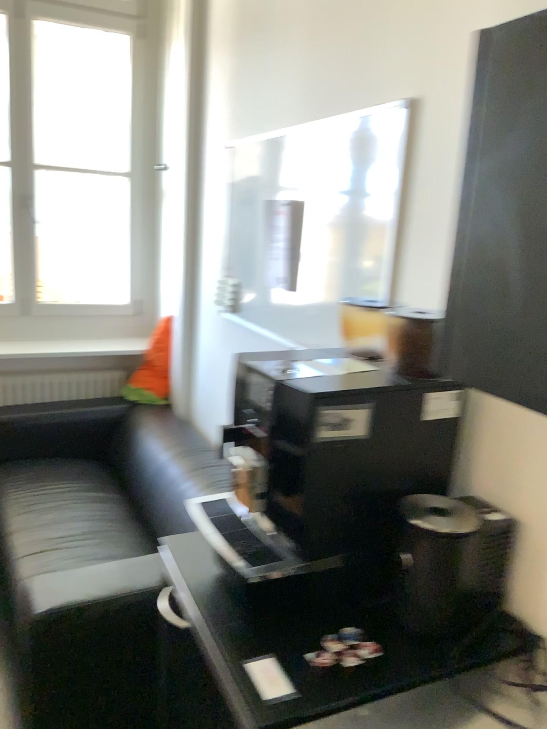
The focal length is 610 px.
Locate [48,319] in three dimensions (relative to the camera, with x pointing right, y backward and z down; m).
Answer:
(-1.24, -3.38, -0.21)

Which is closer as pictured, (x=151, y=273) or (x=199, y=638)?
(x=199, y=638)

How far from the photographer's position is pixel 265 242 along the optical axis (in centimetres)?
206

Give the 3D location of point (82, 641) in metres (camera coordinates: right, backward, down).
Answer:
(-0.49, -1.58, 0.74)

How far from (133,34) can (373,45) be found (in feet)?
7.24

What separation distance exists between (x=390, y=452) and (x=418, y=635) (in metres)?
0.33

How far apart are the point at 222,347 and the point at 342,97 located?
1.15 metres

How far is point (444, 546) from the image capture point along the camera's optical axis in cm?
110

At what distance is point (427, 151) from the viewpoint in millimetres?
1340

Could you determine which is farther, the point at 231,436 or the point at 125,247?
the point at 125,247

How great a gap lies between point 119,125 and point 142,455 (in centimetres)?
187

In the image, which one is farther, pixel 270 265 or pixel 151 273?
pixel 151 273

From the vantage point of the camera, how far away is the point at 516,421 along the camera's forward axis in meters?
1.13

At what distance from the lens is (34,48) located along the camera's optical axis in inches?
122

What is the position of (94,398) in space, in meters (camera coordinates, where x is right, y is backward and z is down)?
(-0.98, -3.36, 0.23)

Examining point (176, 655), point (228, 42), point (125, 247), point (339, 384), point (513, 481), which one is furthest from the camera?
point (125, 247)

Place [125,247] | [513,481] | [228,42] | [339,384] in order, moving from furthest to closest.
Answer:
1. [125,247]
2. [228,42]
3. [513,481]
4. [339,384]

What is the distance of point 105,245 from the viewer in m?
3.49

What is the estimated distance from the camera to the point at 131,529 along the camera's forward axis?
2414mm

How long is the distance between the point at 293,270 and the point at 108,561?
1.05 m

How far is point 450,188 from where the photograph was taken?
4.17 feet

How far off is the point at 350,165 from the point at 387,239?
249 mm

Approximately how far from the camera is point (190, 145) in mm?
2783
